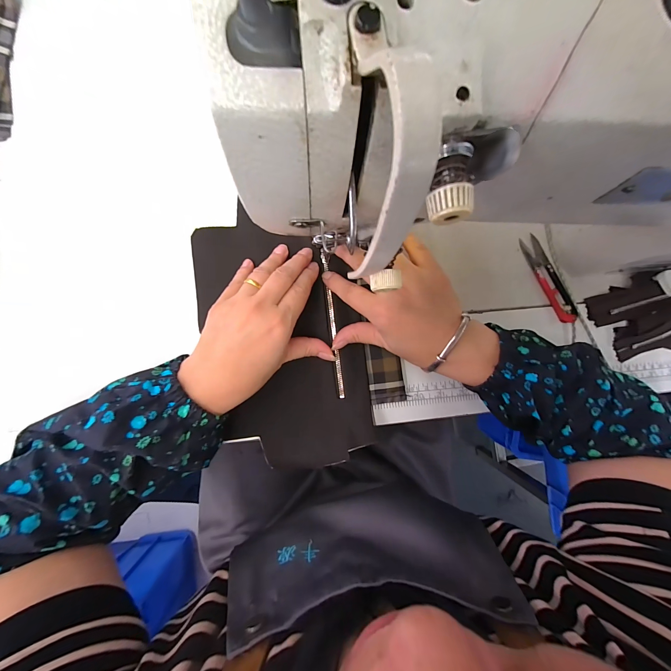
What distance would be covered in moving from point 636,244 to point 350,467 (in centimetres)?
42.5

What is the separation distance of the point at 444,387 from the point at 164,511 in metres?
0.70

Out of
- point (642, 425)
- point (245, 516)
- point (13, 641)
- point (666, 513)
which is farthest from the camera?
point (245, 516)

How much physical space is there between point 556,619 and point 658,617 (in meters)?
0.06

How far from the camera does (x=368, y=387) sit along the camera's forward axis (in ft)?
1.00

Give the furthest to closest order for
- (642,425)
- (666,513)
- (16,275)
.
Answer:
(16,275)
(642,425)
(666,513)

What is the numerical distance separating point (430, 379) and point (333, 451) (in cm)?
13.0

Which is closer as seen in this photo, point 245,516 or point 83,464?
point 83,464

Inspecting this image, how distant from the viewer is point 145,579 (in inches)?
19.59

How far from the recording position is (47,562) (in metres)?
0.21

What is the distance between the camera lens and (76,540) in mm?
226

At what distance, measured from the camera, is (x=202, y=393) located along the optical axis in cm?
23.2

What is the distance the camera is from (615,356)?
0.33 metres

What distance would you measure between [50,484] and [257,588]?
0.587 feet

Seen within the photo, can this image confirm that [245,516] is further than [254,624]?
Yes

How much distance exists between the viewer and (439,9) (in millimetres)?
83

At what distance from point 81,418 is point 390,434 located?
0.39 m

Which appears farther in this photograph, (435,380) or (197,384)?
(435,380)

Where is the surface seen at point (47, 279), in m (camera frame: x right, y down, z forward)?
(-0.335, -0.065, 0.332)

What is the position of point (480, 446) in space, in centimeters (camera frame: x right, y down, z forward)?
(52.7, 40.3, 103.3)

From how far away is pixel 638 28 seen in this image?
8.8 cm

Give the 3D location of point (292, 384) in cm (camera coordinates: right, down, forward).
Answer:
(-4.7, 5.4, 31.1)

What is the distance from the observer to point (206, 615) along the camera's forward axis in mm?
214
